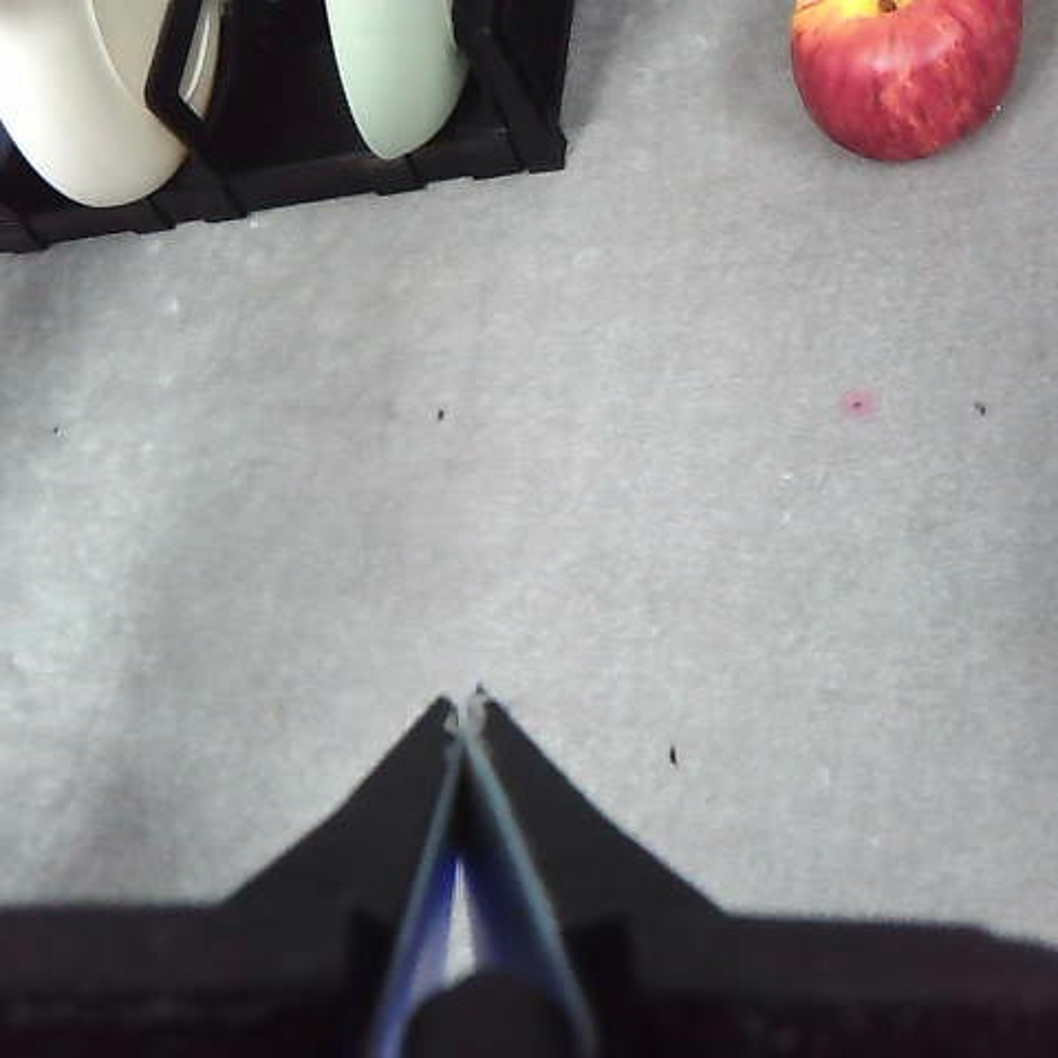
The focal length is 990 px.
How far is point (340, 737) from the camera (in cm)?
38.1
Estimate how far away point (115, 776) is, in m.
0.420
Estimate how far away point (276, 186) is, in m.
0.473
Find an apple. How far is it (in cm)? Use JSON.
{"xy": [902, 78], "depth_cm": 31.0}
